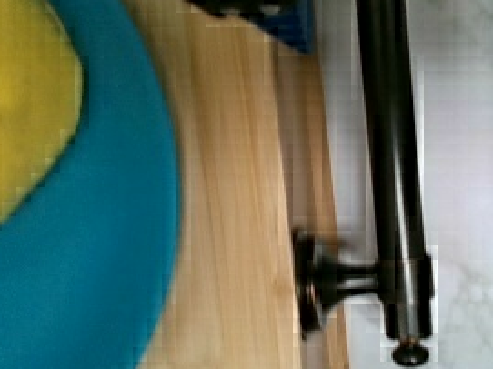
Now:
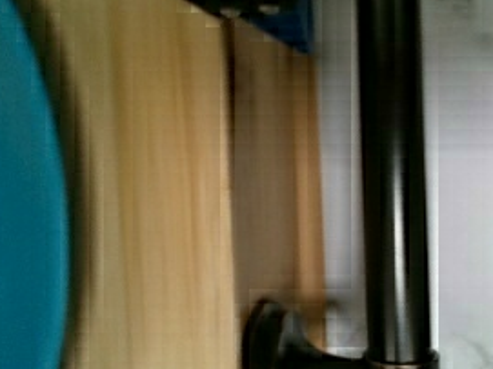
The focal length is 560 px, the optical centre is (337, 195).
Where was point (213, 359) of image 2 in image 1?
[276, 255]
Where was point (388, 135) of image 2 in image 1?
[385, 97]
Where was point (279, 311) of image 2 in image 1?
[309, 237]
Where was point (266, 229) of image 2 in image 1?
[296, 175]
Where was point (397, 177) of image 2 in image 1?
[393, 127]
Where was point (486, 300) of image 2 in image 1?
[467, 228]
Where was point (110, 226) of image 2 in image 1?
[197, 169]
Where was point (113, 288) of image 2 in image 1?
[202, 211]
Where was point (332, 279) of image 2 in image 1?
[343, 220]
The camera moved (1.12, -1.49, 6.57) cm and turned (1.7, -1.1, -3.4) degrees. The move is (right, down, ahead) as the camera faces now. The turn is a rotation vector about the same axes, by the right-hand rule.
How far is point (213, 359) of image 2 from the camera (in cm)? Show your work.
Match in image 1: (276, 255)
Lens distortion: small
Without the rotation = (276, 255) rotated by (-1.7, 1.1, 3.4) degrees = (283, 268)
Disparity in y = 268 − 359 = -91 px
Pixels from centre = 268 − 195 = 73 px
Depth = (focal length × move down − pixels from centre × move ahead) ÷ disparity = (560 × (-1.49) − 73 × 6.57) ÷ (-91) = (-834.4 − 479.61) ÷ (-91) = -1314.01 ÷ (-91) = 14.4 cm
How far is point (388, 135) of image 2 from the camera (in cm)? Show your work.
Match in image 1: (385, 97)
Lens distortion: small
Without the rotation = (385, 97) rotated by (-1.7, 1.1, 3.4) degrees = (401, 117)
Disparity in y = 117 − 135 = -18 px
Pixels from centre = 117 − 195 = -78 px
Depth = (focal length × move down − pixels from centre × move ahead) ÷ disparity = (560 × (-1.49) − (-78) × 6.57) ÷ (-18) = (-834.4 − (-512.46)) ÷ (-18) = -321.94 ÷ (-18) = 17.9 cm
